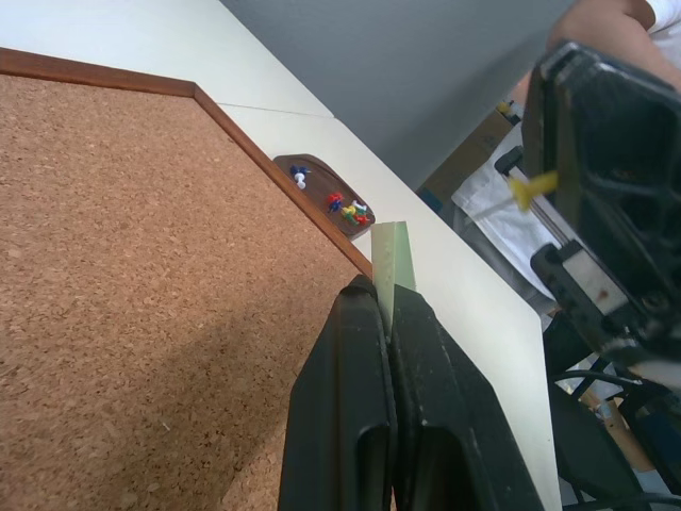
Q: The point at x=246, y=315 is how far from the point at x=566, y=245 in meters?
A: 0.13
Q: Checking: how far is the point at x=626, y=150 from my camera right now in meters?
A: 0.07
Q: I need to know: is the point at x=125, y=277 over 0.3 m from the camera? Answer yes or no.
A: No.
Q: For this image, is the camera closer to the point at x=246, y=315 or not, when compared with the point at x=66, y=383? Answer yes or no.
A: No.
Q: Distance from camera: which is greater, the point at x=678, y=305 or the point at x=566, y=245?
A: point at x=566, y=245
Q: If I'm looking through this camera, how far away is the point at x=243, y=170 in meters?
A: 0.27
